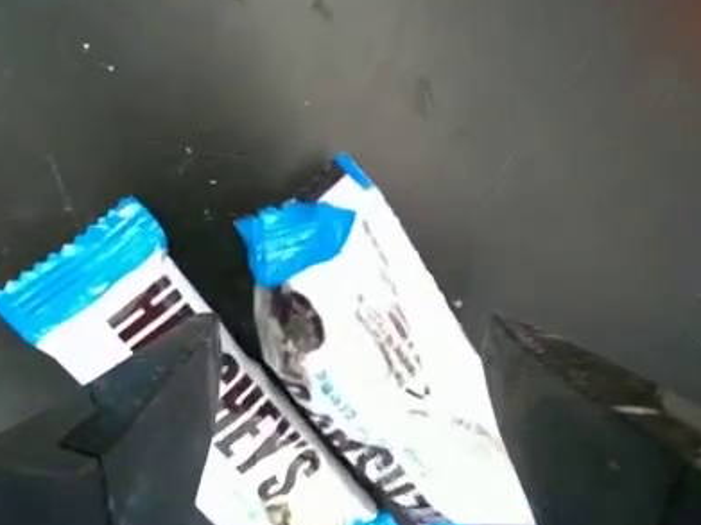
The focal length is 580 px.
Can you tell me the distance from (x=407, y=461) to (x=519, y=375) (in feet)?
0.119

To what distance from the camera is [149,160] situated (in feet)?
0.362

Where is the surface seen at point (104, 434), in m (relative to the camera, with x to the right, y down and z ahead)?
(-0.026, 0.018, 0.061)

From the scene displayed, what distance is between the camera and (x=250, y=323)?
0.121 m

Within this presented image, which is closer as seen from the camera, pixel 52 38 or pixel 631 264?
pixel 52 38

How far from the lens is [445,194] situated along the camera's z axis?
12.6 centimetres

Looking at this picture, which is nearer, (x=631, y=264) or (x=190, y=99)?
(x=190, y=99)

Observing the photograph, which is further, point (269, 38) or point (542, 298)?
point (542, 298)

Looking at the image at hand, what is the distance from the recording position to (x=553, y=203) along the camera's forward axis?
132mm

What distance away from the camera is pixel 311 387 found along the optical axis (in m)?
0.111

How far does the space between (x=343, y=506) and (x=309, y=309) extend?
4.7 cm

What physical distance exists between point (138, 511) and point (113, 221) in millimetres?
60

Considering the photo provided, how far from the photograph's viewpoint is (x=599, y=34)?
12.8 cm

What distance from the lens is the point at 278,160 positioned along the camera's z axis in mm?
116

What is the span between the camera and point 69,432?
0.060 meters

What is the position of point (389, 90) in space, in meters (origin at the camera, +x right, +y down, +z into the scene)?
(0.008, -0.035, 0.119)

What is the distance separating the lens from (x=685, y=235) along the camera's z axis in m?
0.142

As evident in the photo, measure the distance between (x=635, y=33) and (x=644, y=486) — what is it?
3.97 inches

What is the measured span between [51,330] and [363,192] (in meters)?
0.065

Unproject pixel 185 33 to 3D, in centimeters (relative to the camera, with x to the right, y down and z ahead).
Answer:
(-3.2, -4.4, 10.8)

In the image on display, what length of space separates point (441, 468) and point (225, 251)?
0.063m
